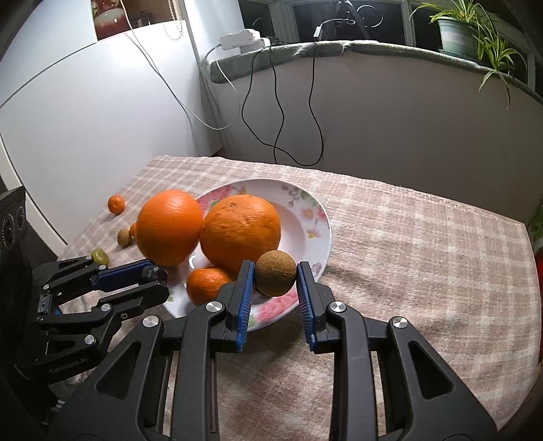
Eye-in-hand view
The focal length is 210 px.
lens-to-point (447, 166) distance (centimetres): 39.3
measured depth of point (345, 336) (centimetres): 6.2
depth to the brown rough kiwi-like fruit @ (276, 277) (centimetres): 11.3
distance from camera to point (143, 121) (centimetres): 45.0
3D distance between point (345, 336) and the brown rough kiwi-like fruit @ (276, 277) (centimetres): 5.7
depth of point (387, 199) (centimetres): 23.2
3D distance between point (387, 199) and point (287, 73) (centimetres): 40.7
point (329, 116) distance from point (143, 121) (centimetres): 50.1
